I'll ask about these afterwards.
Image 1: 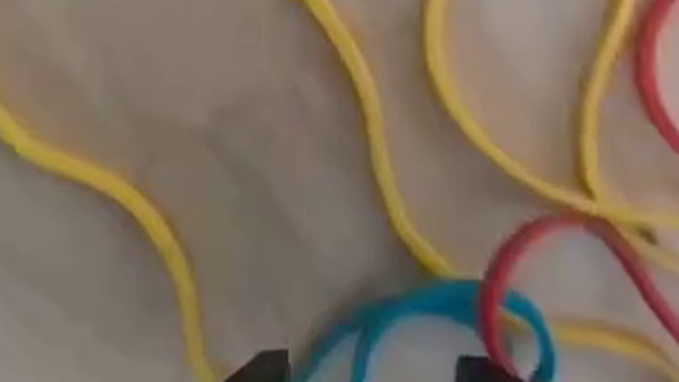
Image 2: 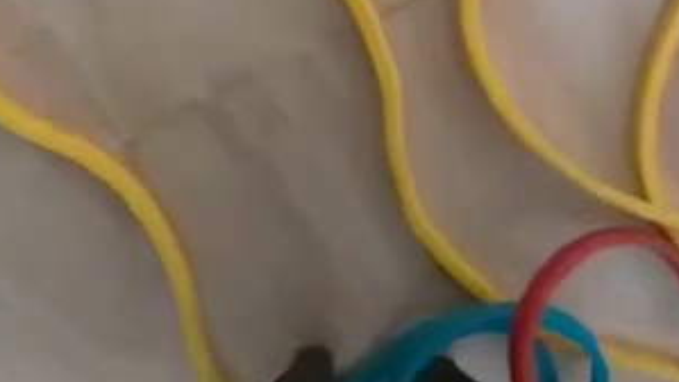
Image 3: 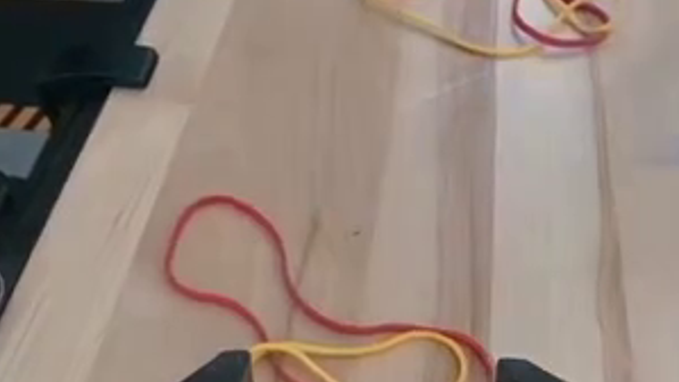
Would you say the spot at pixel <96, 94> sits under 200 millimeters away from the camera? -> Nope
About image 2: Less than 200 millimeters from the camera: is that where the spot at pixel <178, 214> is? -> Yep
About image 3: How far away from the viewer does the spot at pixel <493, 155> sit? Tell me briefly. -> Its depth is about 318 millimeters.
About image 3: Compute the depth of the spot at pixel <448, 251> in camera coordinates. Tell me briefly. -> About 285 millimeters from the camera.
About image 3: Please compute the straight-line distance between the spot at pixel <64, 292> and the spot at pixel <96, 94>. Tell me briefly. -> 119 millimeters or so.
